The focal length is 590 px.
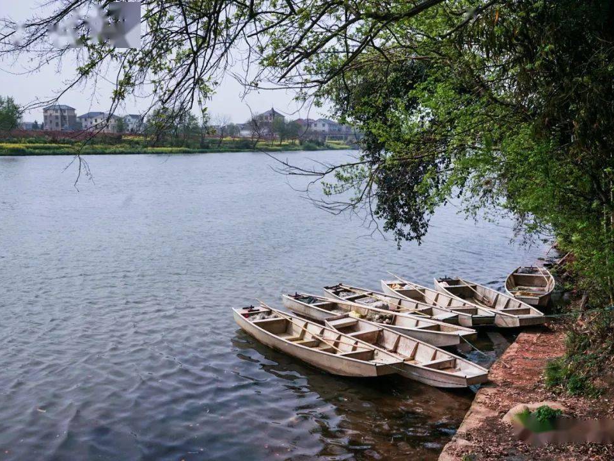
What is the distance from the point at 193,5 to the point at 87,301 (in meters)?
14.2

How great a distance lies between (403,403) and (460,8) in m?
7.58

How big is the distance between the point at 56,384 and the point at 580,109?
37.3ft

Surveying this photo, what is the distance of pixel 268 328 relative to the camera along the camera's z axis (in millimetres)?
15550

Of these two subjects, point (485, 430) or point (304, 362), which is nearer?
point (485, 430)

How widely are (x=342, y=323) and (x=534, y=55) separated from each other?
341 inches

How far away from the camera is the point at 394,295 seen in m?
18.9

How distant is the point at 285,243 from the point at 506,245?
36.5 ft

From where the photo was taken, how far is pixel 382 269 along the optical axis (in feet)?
79.7

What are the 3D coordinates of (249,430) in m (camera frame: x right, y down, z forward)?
(-1.07, 3.69, 10.93)

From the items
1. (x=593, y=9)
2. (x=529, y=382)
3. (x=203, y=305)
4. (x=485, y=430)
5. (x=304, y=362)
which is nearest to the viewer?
(x=593, y=9)

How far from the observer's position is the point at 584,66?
8.16 metres

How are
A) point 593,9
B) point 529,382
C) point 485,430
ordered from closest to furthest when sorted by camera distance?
point 593,9
point 485,430
point 529,382

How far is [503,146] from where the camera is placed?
9.97 meters

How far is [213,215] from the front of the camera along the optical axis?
1469 inches

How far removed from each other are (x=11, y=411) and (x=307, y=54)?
9.26 metres

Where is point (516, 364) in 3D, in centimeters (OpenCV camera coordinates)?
(452, 289, 1291)

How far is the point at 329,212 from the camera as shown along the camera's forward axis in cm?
3877

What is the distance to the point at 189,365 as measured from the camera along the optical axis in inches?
552

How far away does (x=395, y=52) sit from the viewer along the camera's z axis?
1242 centimetres

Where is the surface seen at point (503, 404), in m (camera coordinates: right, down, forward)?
(3.38, 3.01, 10.31)

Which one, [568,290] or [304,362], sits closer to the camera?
[304,362]

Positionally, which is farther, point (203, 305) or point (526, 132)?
point (203, 305)
